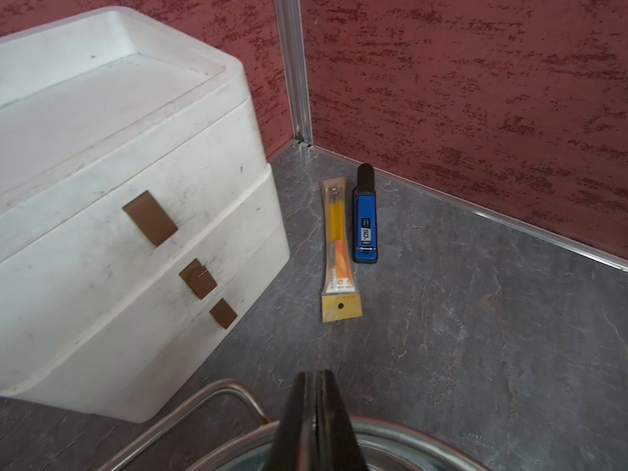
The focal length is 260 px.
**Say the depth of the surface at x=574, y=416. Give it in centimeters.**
Approximately 26.7 cm.

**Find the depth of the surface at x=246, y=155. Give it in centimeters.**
Approximately 25.7 cm.

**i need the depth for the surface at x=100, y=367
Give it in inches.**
Approximately 8.4 in.

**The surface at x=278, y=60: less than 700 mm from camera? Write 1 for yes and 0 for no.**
1

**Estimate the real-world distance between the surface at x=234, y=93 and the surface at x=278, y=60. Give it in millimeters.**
Approximately 371 mm.

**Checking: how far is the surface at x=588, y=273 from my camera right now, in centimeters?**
Approximately 35.5 cm.

